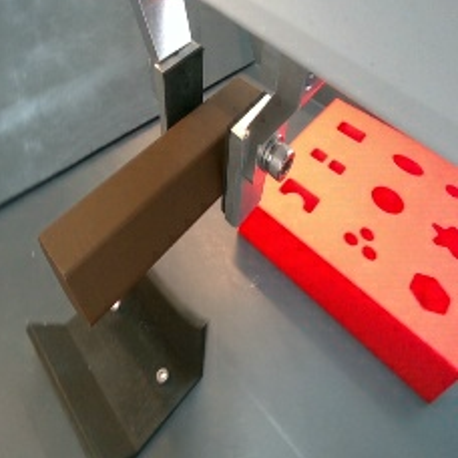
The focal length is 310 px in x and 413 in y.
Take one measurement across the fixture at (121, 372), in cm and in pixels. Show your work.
Physical span ≈ 12.0 cm
Edges: (61, 402), (205, 332)
Span in pixels = √((205 - 61)² + (402 - 332)²) = 160 px
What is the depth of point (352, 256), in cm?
31.0
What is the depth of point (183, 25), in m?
0.14
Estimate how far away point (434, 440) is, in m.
0.27
